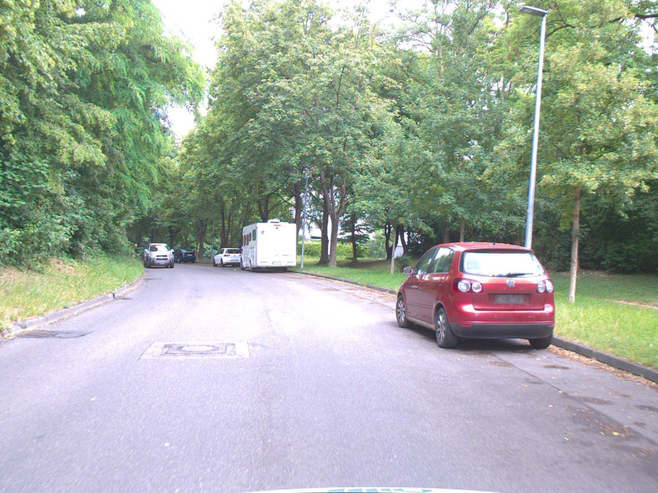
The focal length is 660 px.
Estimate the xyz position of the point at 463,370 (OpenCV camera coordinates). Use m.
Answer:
(1.65, 1.45, 8.10)

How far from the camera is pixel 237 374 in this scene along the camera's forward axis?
759cm

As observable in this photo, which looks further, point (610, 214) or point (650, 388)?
point (610, 214)

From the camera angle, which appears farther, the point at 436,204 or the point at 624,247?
the point at 624,247

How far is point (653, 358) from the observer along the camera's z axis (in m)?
8.15

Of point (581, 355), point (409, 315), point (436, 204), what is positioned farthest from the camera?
point (436, 204)

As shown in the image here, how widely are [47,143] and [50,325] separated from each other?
5.40m

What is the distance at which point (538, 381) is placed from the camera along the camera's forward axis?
7530 millimetres

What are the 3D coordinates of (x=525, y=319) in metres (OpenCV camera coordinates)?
(2.82, 1.00, 9.46)

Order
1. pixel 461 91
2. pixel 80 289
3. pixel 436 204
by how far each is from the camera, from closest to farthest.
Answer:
pixel 80 289, pixel 461 91, pixel 436 204

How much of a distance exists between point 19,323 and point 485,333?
7.40 meters

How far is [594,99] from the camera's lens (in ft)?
43.3

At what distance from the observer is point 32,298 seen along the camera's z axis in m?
12.7

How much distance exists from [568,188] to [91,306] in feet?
38.1

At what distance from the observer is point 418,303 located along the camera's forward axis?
11668 millimetres

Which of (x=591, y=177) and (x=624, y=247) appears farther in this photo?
(x=624, y=247)

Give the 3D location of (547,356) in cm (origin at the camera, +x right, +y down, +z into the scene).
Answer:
(308, 147, 927)

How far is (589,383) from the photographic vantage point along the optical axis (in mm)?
7367

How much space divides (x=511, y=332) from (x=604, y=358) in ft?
4.25

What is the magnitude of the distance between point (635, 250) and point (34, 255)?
2152 centimetres

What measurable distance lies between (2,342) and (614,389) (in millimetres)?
8169

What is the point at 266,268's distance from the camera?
133 feet

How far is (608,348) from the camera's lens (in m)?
9.18
